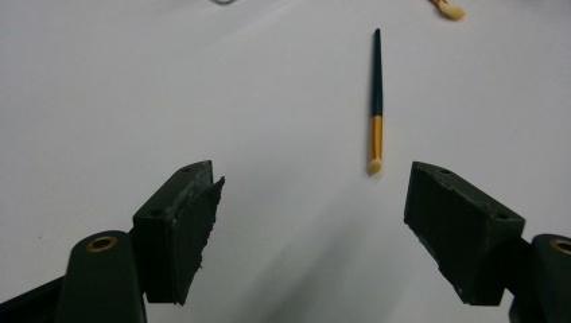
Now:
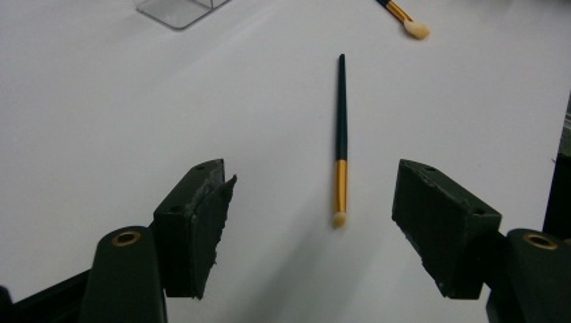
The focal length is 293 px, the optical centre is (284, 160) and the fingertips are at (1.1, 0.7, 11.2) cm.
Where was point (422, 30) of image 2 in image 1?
[457, 11]
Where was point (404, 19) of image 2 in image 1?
[439, 1]
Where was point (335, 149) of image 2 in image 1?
[371, 107]
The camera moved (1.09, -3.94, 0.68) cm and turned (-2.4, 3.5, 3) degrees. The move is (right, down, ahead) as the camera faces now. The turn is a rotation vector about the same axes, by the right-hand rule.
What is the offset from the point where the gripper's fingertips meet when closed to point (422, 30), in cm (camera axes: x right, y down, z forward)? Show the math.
Same point in image 1: (457, 11)
Lens distortion: small
Corrected for the turn = (457, 11) rotated by (2.4, -3.5, -3) degrees = (429, -8)
Parallax in y = -8 - 30 = -38 px
Pixels from centre = -8 - 160 = -168 px
Depth = (focal length * move down - pixels from centre * move ahead) / parallax = (293 * (-3.94) - (-168) * 0.68) / (-38) = (-1154.42 - (-114.24)) / (-38) = -1040.18 / (-38) = 27.4 cm
Right of the camera ≈ 13.1 cm
Down from the camera ≈ -12.4 cm
From the fingertips = (right, down, depth) - fingertips = (13.1, -12.4, 27.4) - (1.1, 0.7, 11.2) = (12.0, -13.1, 16.2) cm
Would the fingertips close on that exact spot? no
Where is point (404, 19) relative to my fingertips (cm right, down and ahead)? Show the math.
Same point in image 1: (439, 1)
Lens distortion: small
Corrected for the turn = (439, 1) rotated by (2.4, -3.5, -3) degrees = (412, -18)
Parallax in y = -18 - 19 = -37 px
Pixels from centre = -18 - 160 = -178 px
Depth = (focal length * move down - pixels from centre * move ahead) / parallax = (293 * (-3.94) - (-178) * 0.68) / (-37) = (-1154.42 - (-121.04)) / (-37) = -1033.38 / (-37) = 27.9 cm
Right of the camera ≈ 11.6 cm
Down from the camera ≈ -13.6 cm
From the fingertips = (right, down, depth) - fingertips = (11.6, -13.6, 27.9) - (1.1, 0.7, 11.2) = (10.5, -14.3, 16.7) cm
Would the fingertips close on that exact spot? no
